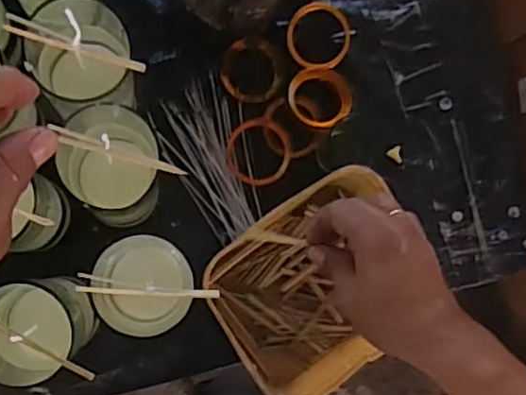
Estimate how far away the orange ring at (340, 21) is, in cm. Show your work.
Edges: (320, 1), (320, 69)
Physical span ≈ 6.7 cm
Span in pixels = 69 - 1 = 68 px
Focal length ≈ 630 px
Distance = focal length * physical span / span in pixels = 630 * 6.7 / 68 = 62.1 cm
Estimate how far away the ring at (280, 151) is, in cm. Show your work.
Edges: (260, 116), (260, 187)
Physical span ≈ 6.9 cm
Span in pixels = 187 - 116 = 71 px
Distance = focal length * physical span / span in pixels = 630 * 6.9 / 71 = 61.2 cm
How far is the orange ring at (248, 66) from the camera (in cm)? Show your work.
Edges: (252, 37), (252, 105)
Physical span ≈ 6.6 cm
Span in pixels = 105 - 37 = 68 px
Distance = focal length * physical span / span in pixels = 630 * 6.6 / 68 = 61.1 cm
